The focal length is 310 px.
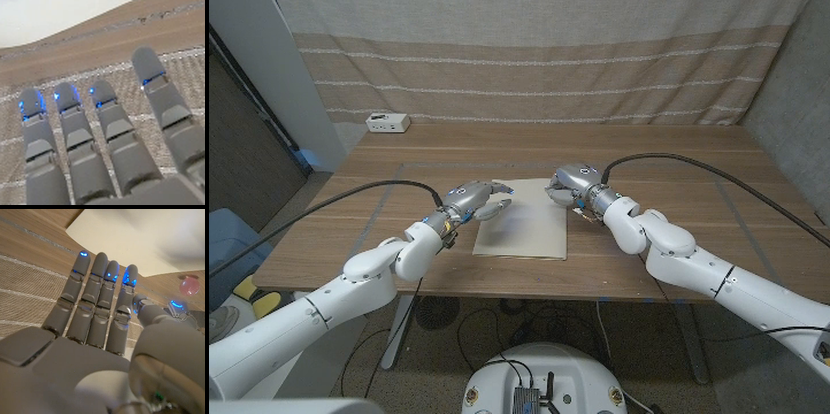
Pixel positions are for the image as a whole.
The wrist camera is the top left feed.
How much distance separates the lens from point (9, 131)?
2.705 ft

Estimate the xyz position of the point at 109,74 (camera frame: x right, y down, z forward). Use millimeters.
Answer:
(13, -55, 701)

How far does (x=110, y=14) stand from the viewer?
0.35 meters

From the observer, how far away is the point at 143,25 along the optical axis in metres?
0.41

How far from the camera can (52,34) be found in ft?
1.21

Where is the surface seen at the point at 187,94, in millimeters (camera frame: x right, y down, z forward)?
(167, -14, 643)

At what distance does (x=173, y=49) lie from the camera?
0.62 m

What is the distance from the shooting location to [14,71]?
612 millimetres

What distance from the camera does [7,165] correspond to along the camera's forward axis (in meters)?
0.83

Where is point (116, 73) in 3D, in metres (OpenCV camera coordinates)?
(0.028, -0.057, 0.695)

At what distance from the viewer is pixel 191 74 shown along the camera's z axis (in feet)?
2.09

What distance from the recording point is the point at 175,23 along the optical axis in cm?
42.2
